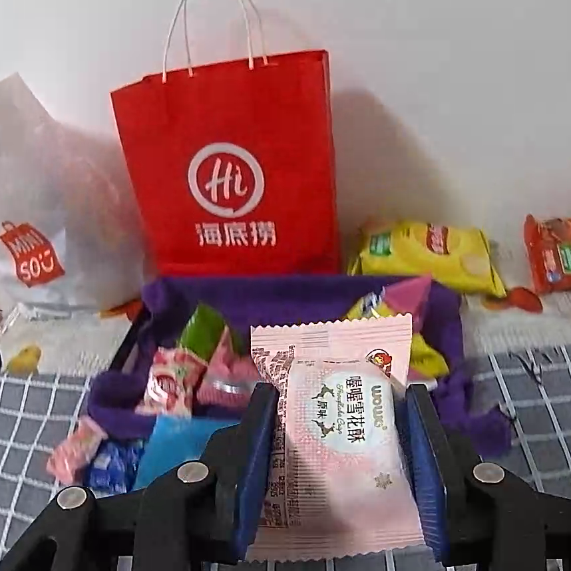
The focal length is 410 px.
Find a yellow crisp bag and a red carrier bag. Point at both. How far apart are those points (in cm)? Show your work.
Yellow crisp bag: at (456, 256), depth ≈ 48.0 cm
Red carrier bag: at (227, 148), depth ≈ 37.8 cm
Difference across the image ≈ 27.0 cm
Depth difference = 48.0 - 37.8 = 10.2 cm
Total distance = sqrt(difference across the image^2 + depth difference^2) = sqrt(27.0^2 + 10.2^2) = 28.9 cm
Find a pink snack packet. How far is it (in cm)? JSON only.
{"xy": [338, 488], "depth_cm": 9.5}
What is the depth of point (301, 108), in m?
0.349
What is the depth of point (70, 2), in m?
0.355
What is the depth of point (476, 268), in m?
0.471
